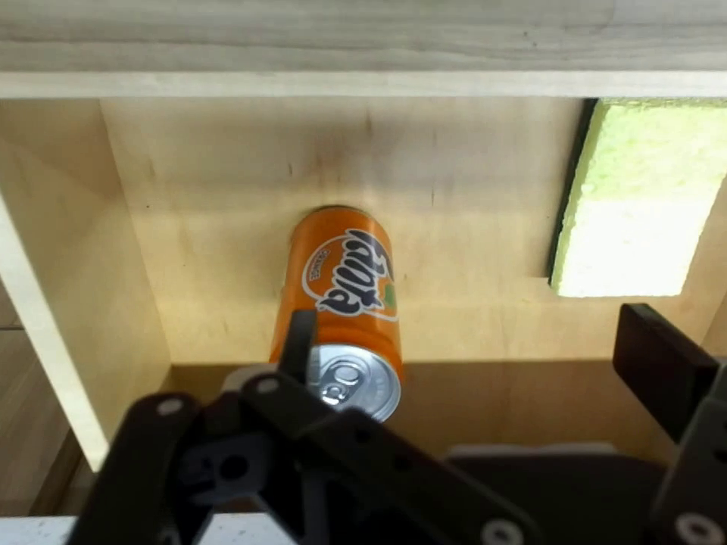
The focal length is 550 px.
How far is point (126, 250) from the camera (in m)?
0.289
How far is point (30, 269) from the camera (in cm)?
20.4
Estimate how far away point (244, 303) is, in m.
0.329
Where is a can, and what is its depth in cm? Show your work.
Position in the image: (340, 278)
Endpoints: (282, 299), (398, 320)
Size in pixels = √((398 - 282)² + (320 - 299)²) = 118 px
Physical size ≈ 5.2 cm
Distance = focal length · physical size / size in pixels = 550 · 5.2 / 118 = 24.2 cm
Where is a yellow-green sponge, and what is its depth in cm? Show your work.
Position in the image: (659, 150)
Endpoints: (574, 174), (708, 213)
Size in pixels = √((708 - 574)² + (213 - 174)²) = 140 px
Physical size ≈ 7.1 cm
Distance = focal length · physical size / size in pixels = 550 · 7.1 / 140 = 27.9 cm
